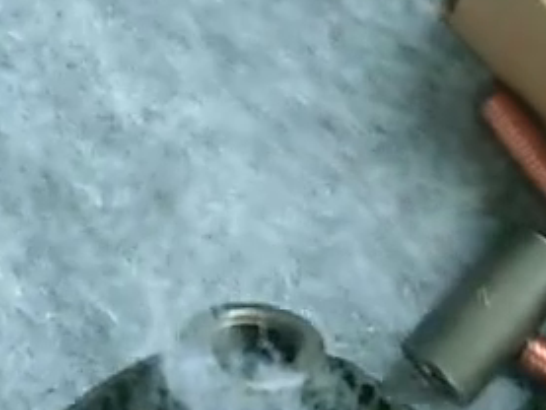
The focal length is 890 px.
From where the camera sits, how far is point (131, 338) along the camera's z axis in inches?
7.14

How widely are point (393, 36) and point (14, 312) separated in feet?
0.325

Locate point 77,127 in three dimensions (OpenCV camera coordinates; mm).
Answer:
(-41, -17, 190)

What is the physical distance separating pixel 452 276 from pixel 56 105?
0.091 meters

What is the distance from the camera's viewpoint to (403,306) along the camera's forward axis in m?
0.183

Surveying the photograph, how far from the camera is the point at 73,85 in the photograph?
192 millimetres

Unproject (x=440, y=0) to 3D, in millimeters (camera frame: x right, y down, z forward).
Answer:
(36, -44, 190)

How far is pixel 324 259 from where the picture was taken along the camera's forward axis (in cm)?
18.4

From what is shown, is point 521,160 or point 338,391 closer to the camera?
point 338,391

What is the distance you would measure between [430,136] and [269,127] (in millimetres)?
35

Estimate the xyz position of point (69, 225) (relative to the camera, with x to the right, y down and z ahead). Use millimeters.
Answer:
(-42, 4, 186)

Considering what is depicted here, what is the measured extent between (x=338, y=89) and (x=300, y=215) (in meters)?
0.029

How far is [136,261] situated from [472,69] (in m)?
0.083

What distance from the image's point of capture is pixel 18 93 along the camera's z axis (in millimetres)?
192

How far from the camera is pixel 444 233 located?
186 mm

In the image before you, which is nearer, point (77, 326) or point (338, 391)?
point (338, 391)

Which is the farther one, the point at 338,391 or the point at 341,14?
the point at 341,14

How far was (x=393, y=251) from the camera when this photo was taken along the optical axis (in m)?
0.185

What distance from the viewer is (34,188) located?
0.188 m

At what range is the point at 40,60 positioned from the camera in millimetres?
193

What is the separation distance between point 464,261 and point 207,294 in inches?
2.12
